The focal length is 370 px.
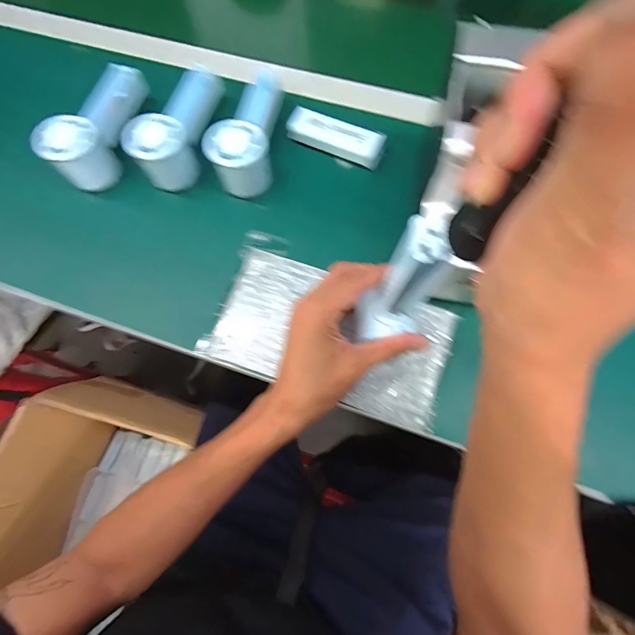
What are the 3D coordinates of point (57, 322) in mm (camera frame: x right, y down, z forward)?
(-805, 16, 1156)

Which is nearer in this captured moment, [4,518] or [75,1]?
[4,518]

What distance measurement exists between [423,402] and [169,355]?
2.877 ft

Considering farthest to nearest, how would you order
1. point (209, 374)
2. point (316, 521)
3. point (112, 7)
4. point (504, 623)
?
point (112, 7) > point (209, 374) > point (316, 521) > point (504, 623)

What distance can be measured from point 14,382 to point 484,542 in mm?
845

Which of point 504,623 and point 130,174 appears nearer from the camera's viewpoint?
point 504,623

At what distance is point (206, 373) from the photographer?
1097 millimetres

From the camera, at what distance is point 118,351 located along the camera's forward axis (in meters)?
1.128

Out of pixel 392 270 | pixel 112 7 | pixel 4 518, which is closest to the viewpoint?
pixel 392 270

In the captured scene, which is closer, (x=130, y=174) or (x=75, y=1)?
(x=130, y=174)

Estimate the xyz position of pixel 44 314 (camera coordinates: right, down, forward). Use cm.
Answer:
(-49.3, -0.6, 67.6)

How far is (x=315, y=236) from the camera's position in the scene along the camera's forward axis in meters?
0.620

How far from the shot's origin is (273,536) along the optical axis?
442 millimetres

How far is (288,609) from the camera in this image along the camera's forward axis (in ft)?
1.231

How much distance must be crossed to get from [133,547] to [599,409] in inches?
22.33

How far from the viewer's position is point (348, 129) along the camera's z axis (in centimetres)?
41.7

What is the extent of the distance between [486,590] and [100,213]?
537mm

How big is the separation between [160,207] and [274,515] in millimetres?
434

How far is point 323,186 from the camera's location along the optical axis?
57.3 centimetres

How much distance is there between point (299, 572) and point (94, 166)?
50.6cm

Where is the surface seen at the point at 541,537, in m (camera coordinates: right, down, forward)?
(0.116, 0.113, 0.189)

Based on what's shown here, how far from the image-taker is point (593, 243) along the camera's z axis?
9.8 cm

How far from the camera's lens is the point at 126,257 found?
535 millimetres
